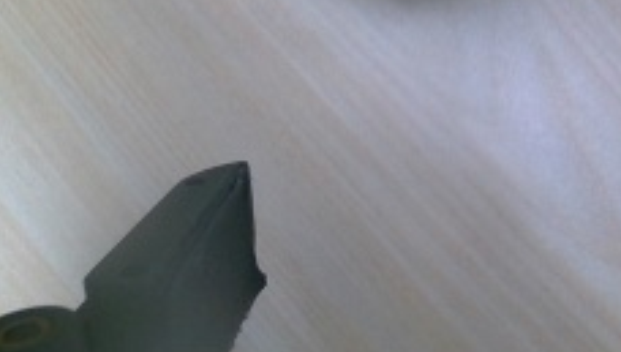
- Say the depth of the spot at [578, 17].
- Around 6.3 in.
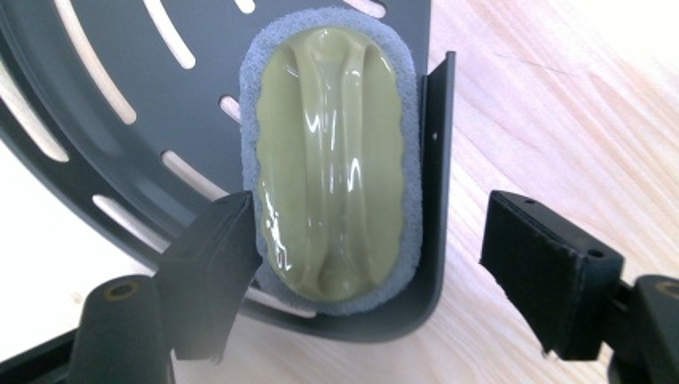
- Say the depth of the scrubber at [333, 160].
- Around 5.4 in.
